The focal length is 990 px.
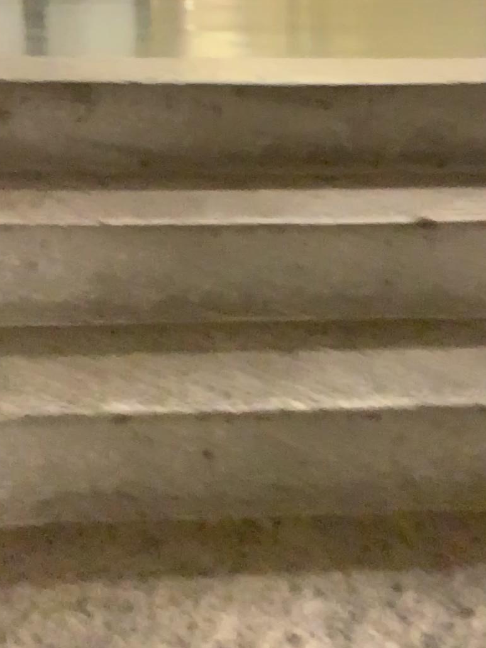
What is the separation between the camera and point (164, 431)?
4.08 feet

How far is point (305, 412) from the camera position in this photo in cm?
126

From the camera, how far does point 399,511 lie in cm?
128

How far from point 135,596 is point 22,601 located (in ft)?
0.42

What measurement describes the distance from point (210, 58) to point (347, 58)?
0.27 meters

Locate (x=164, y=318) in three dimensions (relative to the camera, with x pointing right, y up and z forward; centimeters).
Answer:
(-12, 1, 150)

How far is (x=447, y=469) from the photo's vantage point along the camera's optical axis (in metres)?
1.30

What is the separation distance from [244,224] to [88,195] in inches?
10.0

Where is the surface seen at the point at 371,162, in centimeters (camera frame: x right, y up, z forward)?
(22, 28, 169)

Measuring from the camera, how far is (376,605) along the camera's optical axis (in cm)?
113

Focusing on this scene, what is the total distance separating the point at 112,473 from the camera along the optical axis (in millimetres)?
1257

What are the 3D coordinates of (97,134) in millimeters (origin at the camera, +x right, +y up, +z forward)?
(-243, 319, 1684)

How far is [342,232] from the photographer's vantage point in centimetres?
148

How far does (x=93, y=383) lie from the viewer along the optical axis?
129 cm

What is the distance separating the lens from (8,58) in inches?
72.7
